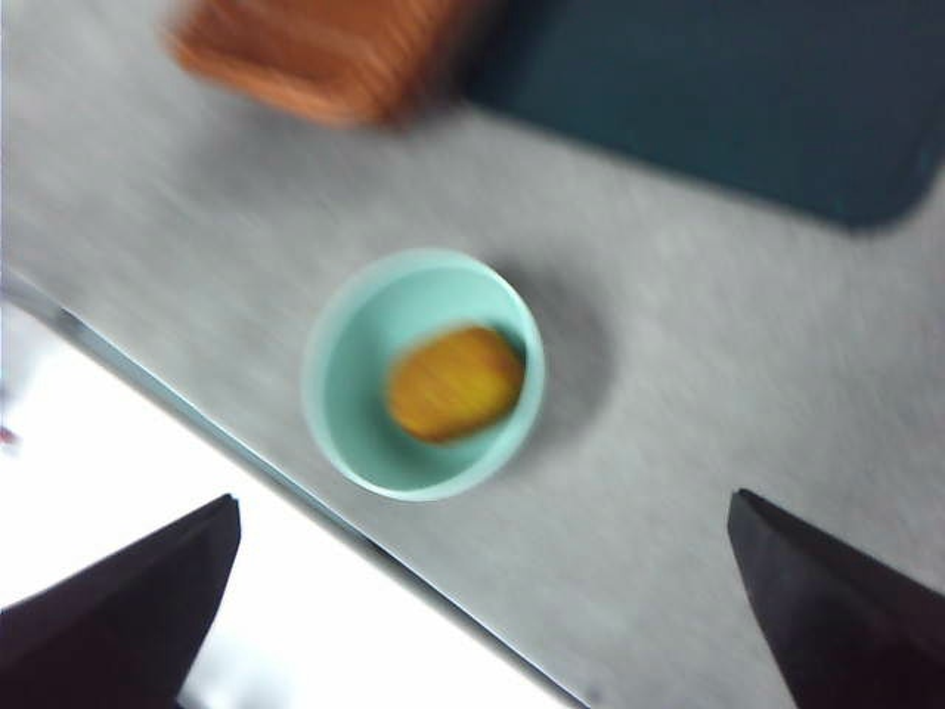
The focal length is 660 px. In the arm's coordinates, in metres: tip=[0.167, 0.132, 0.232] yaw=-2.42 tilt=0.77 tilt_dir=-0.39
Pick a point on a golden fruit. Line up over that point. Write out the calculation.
Golden fruit: pixel (455, 381)
Going straight down, the gripper lands at: (662, 542)
Gap right in the picture ≈ -0.083 m
Gap up in the picture ≈ 0.072 m
Picture right, in the arm's axes = (cos(yaw), sin(yaw)) = (cos(-2.42), sin(-2.42)) = (-0.751, -0.661)
Picture up, in the arm's axes = (-sin(yaw), cos(yaw)) = (0.661, -0.751)
Move = gap right × picture right + gap up × picture up = -0.083 × (-0.751, -0.661) + 0.072 × (0.661, -0.751) = (0.110, 0.001) m
Goal = tip + move = (0.167, 0.132) + (0.110, 0.001) = (0.277, 0.133) m
Distance to move = √(0.110² + 0.001²) = 0.110 m
Already lined up (within 0.02 m)? 0.110 ≥ 0.02, so no
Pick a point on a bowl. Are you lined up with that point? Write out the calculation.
Bowl: pixel (343, 371)
Going straight down, the gripper lands at: (662, 542)
Gap right in the picture ≈ -0.147 m
Gap up in the picture ≈ 0.083 m
Picture right, in the arm's axes = (cos(yaw), sin(yaw)) = (cos(-2.42), sin(-2.42)) = (-0.751, -0.661)
Picture up, in the arm's axes = (-sin(yaw), cos(yaw)) = (0.661, -0.751)
Move = gap right × picture right + gap up × picture up = -0.147 × (-0.751, -0.661) + 0.083 × (0.661, -0.751) = (0.165, 0.035) m
Goal = tip + move = (0.167, 0.132) + (0.165, 0.035) = (0.332, 0.167) m
Distance to move = √(0.165² + 0.035²) = 0.169 m
Lined up (within 0.02 m)? 0.169 ≥ 0.02, so no
